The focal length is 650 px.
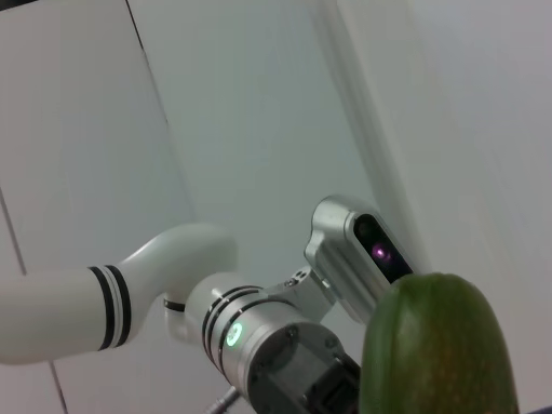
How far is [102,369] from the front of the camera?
1369 mm

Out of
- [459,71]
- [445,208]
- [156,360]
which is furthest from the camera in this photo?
[156,360]

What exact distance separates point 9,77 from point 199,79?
1.377 feet

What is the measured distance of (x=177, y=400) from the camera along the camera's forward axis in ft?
4.453

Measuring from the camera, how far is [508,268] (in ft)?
2.966

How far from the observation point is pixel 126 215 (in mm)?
1392

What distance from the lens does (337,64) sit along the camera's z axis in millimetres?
1319

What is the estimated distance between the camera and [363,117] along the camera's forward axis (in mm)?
1272

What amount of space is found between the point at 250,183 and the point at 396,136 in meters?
0.353

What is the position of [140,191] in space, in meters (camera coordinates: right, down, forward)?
(-0.287, -0.032, 1.391)

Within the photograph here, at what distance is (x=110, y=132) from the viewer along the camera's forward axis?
1.403 m

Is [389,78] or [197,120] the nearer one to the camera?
[389,78]

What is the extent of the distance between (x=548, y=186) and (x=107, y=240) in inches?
36.65

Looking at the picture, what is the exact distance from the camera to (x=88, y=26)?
141.9cm

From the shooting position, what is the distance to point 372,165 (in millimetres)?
1305

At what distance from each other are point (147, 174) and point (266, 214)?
0.888 ft

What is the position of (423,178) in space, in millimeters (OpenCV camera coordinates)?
(244, -46, 1078)

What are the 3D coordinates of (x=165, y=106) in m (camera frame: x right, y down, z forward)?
(-0.235, -0.214, 1.392)

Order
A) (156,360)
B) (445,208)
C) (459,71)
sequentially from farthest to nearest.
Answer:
(156,360) → (445,208) → (459,71)

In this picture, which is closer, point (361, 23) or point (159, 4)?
point (361, 23)

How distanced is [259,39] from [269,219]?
1.230ft

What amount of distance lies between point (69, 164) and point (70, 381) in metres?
0.453

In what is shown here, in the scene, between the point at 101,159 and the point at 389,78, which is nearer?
the point at 389,78
